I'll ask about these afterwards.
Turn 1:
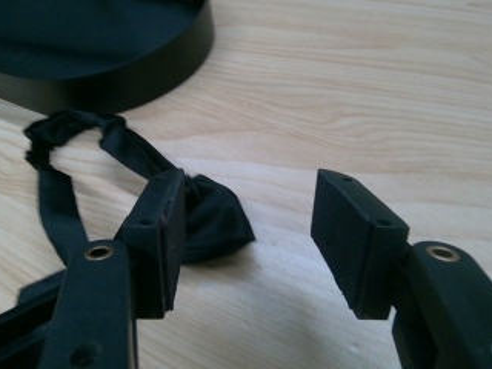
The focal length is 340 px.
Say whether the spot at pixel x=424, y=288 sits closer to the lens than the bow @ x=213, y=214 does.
yep

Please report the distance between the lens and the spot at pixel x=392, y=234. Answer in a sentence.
The depth is 73 millimeters.

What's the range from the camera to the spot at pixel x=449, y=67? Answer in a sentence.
The spot at pixel x=449, y=67 sits about 202 millimeters away.

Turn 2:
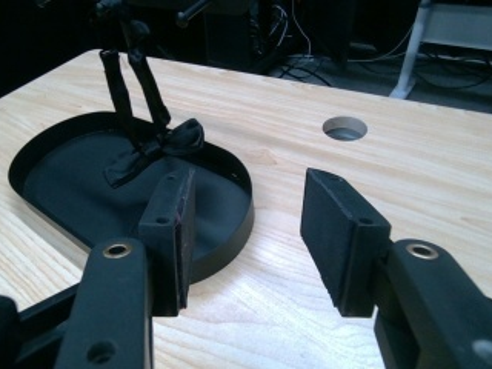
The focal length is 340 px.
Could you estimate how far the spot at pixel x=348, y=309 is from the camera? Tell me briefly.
Somewhere near 82 millimeters.

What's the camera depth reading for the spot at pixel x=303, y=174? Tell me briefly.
About 348 millimeters from the camera.

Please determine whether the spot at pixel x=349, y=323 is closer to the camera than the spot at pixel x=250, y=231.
yep

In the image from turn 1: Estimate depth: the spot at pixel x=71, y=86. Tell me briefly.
Somewhere near 176 millimeters.

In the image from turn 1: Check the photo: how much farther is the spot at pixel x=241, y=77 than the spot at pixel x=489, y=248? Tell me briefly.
72 millimeters more distance.

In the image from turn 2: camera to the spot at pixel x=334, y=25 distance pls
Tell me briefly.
Around 1535 millimeters.

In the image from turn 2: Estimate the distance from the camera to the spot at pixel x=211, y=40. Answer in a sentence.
I'd say 1578 millimeters.

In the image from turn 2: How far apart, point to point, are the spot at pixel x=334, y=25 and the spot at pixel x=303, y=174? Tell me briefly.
~1424 millimeters

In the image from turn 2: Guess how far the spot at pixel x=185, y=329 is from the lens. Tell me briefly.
Maybe 241 millimeters.

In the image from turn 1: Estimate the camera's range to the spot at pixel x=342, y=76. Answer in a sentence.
It's 204 millimeters away.

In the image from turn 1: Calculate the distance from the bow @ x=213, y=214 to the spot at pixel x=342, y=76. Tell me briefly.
approx 129 millimeters

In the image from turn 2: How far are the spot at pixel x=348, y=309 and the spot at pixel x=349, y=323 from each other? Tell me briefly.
Close to 175 millimeters.

